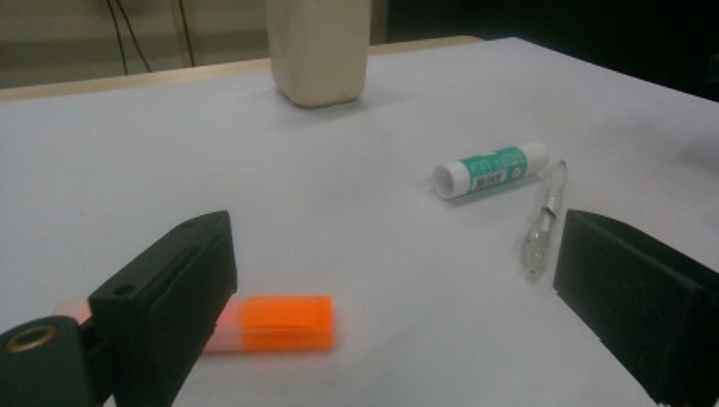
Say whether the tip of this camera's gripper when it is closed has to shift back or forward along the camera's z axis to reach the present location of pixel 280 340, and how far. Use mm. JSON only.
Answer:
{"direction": "forward", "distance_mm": 52}

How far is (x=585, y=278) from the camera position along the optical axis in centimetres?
8.2

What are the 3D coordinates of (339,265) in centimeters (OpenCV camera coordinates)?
(-1.2, 3.6, 21.4)

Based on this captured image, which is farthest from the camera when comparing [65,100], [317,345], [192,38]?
[192,38]

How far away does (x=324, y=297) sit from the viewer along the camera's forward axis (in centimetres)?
17.9

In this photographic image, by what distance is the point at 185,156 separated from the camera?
28.7 centimetres

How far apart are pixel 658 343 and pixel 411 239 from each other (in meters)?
0.171

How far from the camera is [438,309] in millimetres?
195

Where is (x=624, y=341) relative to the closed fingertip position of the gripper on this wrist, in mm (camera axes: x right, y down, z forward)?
(43, 20, -41)

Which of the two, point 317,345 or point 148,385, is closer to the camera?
point 148,385

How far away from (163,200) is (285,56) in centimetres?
17.8

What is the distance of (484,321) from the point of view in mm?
191

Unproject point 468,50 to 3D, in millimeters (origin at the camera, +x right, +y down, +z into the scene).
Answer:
(169, -239, 570)

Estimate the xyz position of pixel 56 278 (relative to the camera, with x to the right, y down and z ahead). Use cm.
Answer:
(-15.9, 3.9, 19.1)

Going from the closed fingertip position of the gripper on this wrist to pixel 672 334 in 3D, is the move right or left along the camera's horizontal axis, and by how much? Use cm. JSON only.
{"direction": "right", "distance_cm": 4.4}

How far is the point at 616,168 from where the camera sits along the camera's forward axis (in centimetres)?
32.4

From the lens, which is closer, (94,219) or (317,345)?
(317,345)

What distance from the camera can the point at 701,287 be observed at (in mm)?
61

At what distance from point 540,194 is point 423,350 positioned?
0.565 ft

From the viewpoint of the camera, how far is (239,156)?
0.960 ft

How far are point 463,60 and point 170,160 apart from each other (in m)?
0.422

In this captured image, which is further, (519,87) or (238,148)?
(519,87)

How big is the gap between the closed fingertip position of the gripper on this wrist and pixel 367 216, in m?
0.136

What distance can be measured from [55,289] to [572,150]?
400 mm

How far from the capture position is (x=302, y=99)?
1.173ft

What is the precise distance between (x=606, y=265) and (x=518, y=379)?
0.117m

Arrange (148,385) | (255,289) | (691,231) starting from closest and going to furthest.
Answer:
(148,385), (255,289), (691,231)
